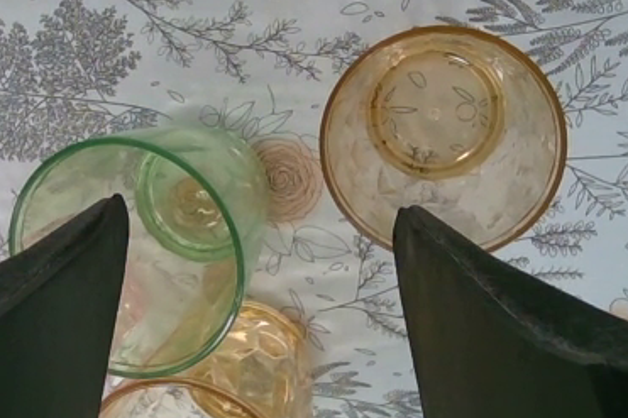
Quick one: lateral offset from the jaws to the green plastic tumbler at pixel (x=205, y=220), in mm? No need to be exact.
Left 27mm.
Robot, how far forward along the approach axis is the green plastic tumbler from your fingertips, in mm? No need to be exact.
86mm.
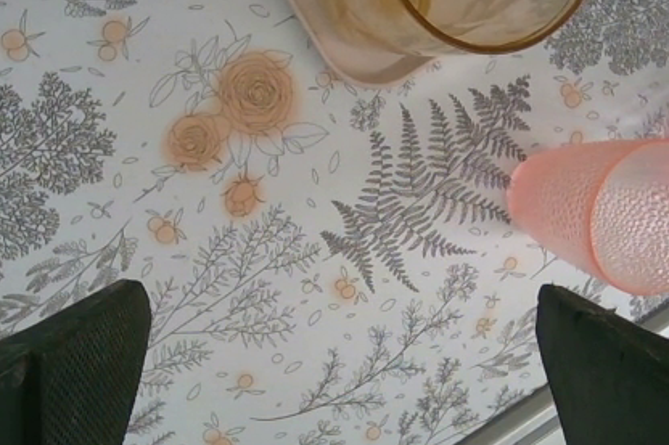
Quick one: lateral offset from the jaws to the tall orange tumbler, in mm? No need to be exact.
Right 138mm.
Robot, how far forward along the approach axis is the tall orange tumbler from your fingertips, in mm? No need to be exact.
119mm.
